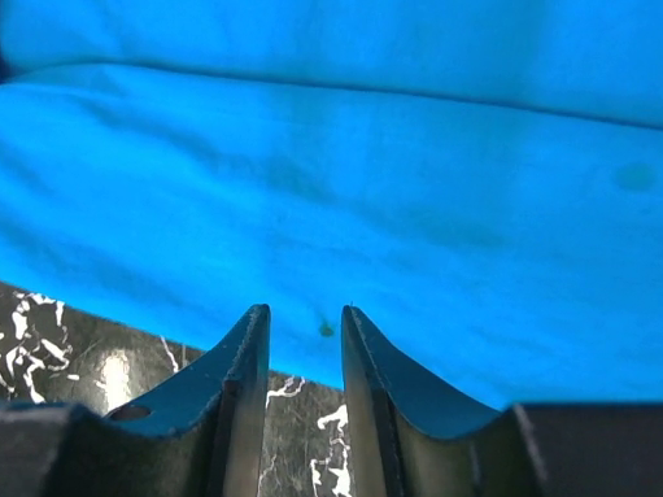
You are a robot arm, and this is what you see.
viewer distance to the spot at pixel (213, 83) (cm): 17
closer to camera (the spot at pixel (299, 97) vs the spot at pixel (393, 409)): spot at pixel (393, 409)
the spot at pixel (545, 166) distance from the spot at pixel (299, 97) (cm): 8
farthest of the spot at pixel (545, 166) and the spot at pixel (201, 332): spot at pixel (201, 332)
